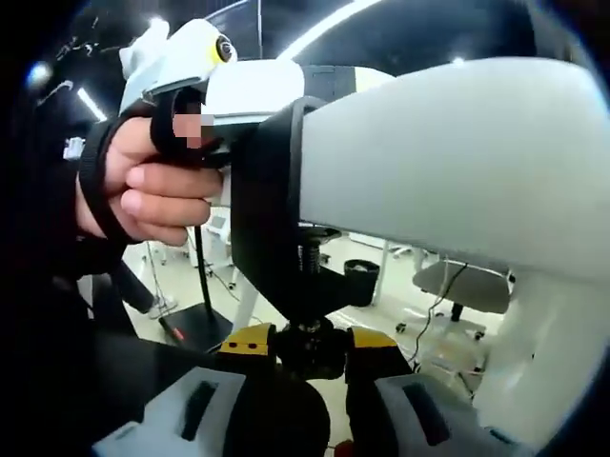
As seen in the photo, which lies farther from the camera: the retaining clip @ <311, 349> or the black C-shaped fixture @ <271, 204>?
the retaining clip
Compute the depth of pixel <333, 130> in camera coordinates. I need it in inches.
1.3 inches
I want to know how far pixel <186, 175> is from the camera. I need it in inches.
3.2 inches
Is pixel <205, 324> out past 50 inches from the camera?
no
